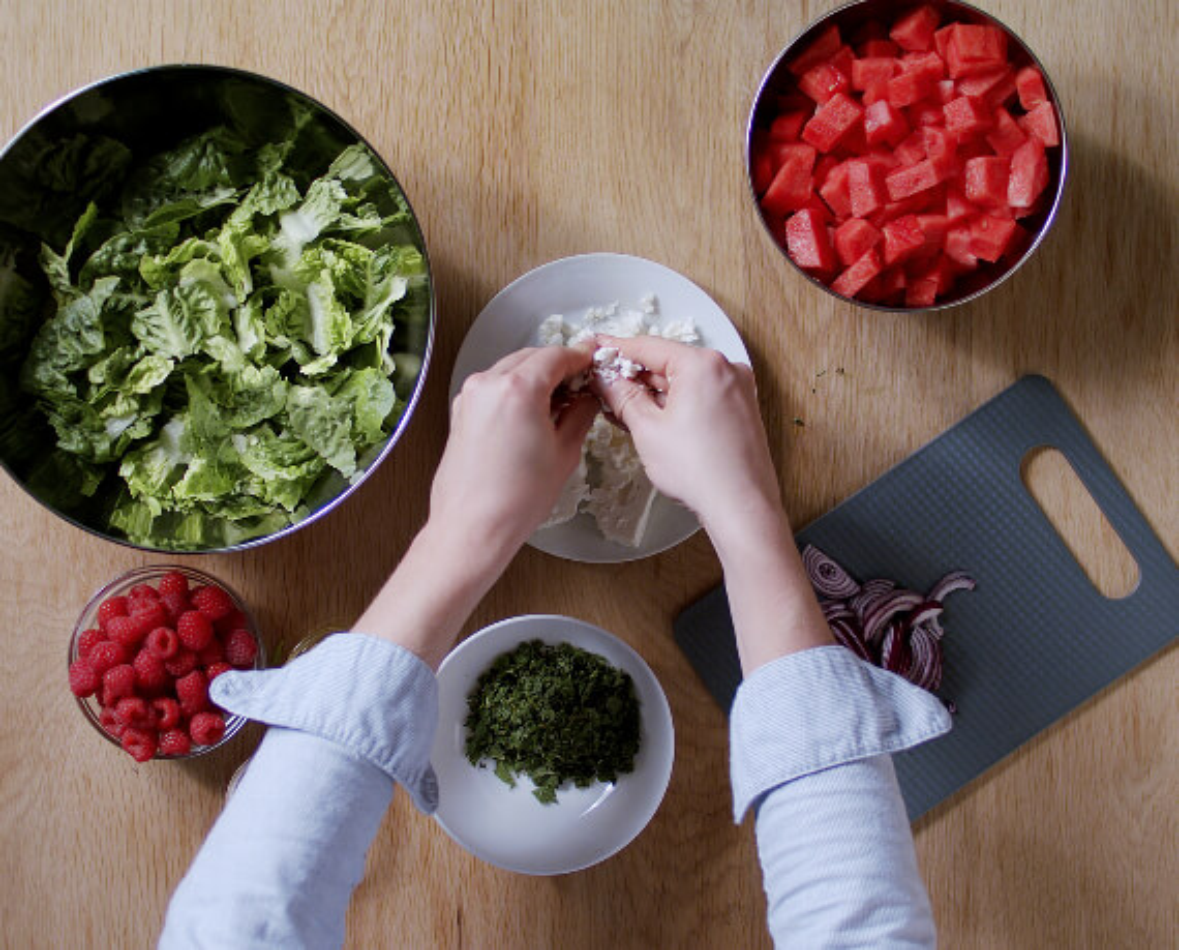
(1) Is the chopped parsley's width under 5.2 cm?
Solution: no
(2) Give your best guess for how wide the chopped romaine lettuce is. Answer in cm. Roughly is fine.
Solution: 27
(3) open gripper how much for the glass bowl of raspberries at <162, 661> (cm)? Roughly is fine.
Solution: 12
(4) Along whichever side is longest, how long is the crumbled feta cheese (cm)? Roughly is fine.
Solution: 15
